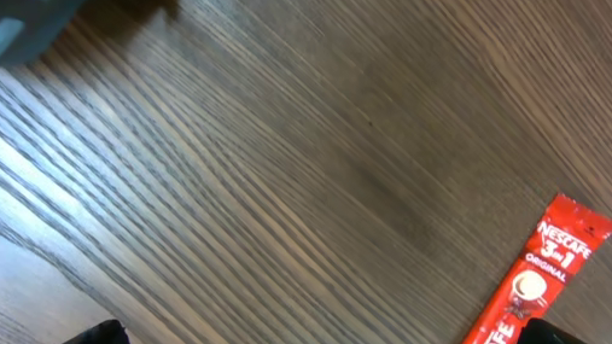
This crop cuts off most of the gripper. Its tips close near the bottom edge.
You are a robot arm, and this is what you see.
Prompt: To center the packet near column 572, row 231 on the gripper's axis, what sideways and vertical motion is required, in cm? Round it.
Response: right by 14 centimetres, down by 4 centimetres

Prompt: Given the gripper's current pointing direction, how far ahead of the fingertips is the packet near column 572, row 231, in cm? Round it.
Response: 12 centimetres

